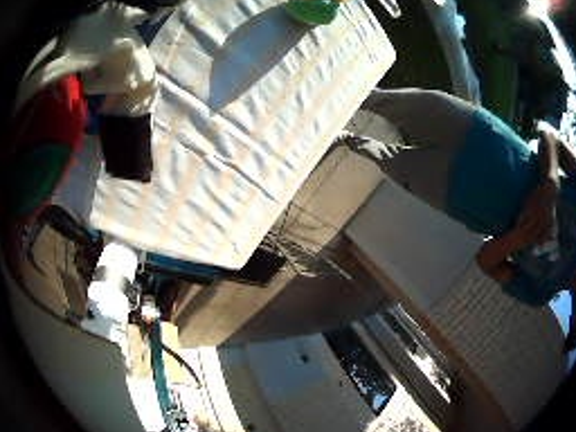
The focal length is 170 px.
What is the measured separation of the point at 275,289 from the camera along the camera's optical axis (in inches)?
76.11

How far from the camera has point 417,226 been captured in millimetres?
1253

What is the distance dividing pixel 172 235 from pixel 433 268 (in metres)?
1.621

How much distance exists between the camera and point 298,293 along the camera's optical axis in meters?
2.212

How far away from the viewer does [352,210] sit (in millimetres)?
1686

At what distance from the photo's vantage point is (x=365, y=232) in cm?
163.2

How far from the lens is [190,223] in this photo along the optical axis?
0.321 m

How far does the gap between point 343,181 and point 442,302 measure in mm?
1314

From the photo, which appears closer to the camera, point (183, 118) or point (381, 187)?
point (183, 118)

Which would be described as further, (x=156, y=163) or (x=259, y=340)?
(x=259, y=340)

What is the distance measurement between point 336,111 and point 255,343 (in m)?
3.779

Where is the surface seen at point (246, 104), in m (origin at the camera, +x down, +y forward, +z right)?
(-0.185, 0.244, -0.073)

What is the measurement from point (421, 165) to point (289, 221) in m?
1.105

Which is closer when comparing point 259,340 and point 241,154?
point 241,154

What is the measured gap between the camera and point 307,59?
0.747 feet

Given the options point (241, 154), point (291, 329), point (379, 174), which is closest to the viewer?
point (241, 154)

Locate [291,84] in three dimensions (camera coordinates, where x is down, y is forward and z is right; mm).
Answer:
(-234, 248, 2)

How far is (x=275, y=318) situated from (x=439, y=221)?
2517mm

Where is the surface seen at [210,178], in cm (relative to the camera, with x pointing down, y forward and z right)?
(-6.6, 29.1, -14.4)

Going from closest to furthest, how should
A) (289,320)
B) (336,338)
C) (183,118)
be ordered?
(183,118) → (289,320) → (336,338)

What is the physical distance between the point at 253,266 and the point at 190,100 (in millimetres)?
814

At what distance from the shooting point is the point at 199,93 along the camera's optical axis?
0.672 feet

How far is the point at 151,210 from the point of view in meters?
0.272
